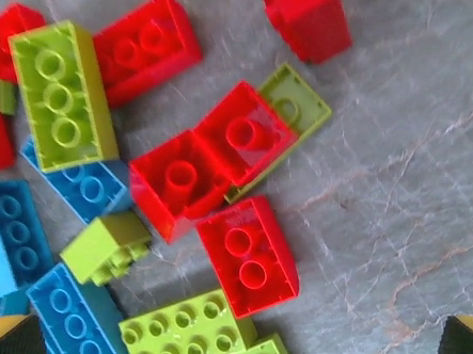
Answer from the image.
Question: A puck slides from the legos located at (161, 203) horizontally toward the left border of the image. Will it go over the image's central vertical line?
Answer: No

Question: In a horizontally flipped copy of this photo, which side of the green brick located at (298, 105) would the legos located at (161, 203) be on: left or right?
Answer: Right

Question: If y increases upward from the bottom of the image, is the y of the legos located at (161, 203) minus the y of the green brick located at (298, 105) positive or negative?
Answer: Negative

